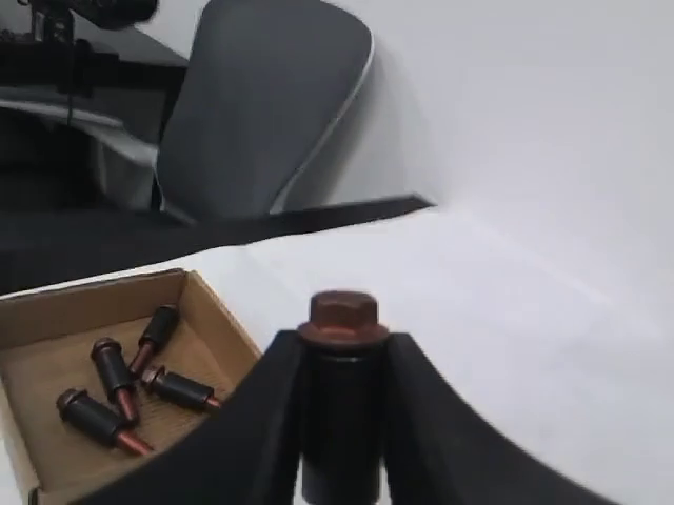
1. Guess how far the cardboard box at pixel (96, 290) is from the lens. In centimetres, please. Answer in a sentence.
In this image, the depth of the cardboard box at pixel (96, 290) is roughly 40.1 cm.
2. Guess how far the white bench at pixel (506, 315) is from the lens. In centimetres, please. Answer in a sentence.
In this image, the depth of the white bench at pixel (506, 315) is roughly 58.3 cm.
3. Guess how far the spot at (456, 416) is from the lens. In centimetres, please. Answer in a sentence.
In this image, the depth of the spot at (456, 416) is roughly 8.1 cm.
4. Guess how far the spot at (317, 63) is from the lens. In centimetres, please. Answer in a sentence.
In this image, the depth of the spot at (317, 63) is roughly 88.6 cm.
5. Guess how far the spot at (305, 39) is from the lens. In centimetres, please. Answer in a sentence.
In this image, the depth of the spot at (305, 39) is roughly 92.1 cm.
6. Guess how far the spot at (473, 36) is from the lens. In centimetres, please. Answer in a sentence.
In this image, the depth of the spot at (473, 36) is roughly 76.6 cm.
